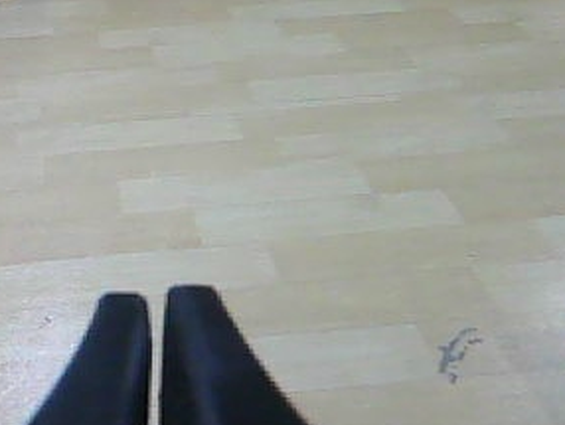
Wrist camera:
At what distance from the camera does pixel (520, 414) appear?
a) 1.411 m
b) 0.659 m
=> a
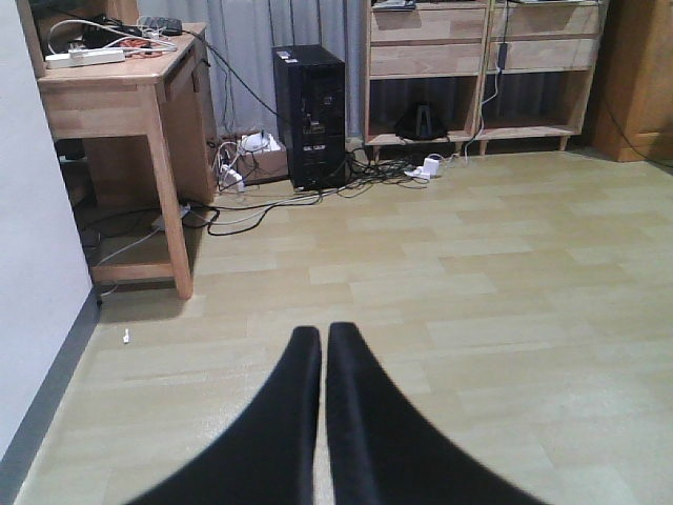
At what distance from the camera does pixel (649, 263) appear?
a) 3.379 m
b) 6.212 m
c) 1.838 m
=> c
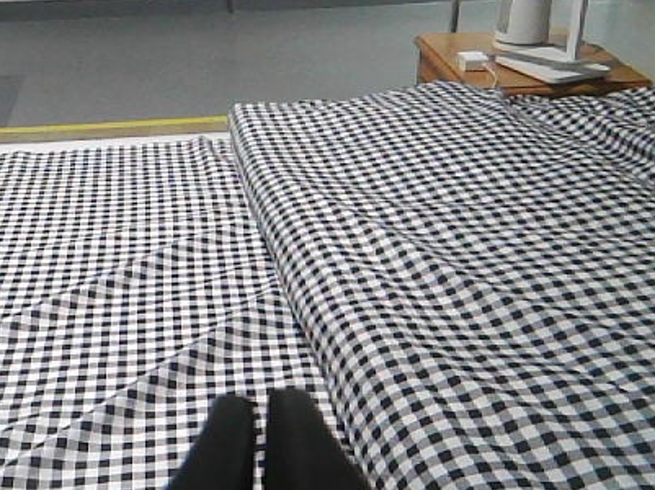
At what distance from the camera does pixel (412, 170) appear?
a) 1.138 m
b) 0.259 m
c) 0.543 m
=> a
